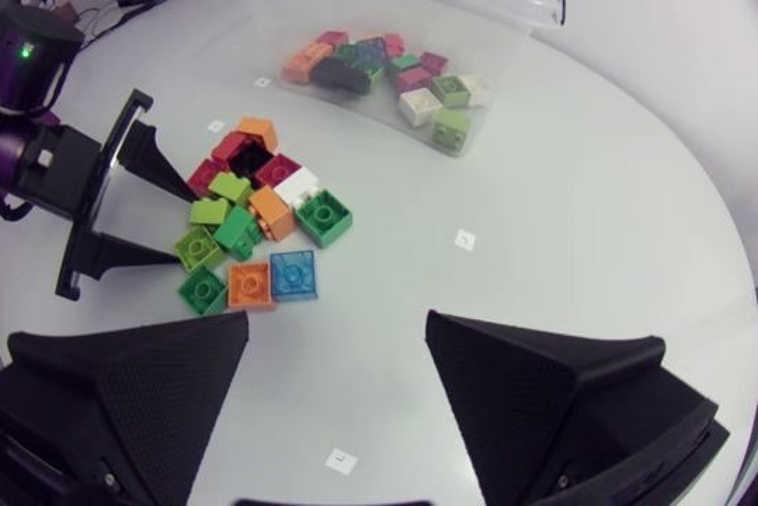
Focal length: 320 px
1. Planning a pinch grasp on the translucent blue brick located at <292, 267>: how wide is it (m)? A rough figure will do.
~0.03 meters
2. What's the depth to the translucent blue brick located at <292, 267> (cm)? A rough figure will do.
~23 centimeters
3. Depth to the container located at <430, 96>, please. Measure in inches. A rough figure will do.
~9 inches
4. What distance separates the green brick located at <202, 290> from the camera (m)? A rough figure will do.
~0.23 meters
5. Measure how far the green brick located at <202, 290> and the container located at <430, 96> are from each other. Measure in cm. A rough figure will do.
~24 centimeters
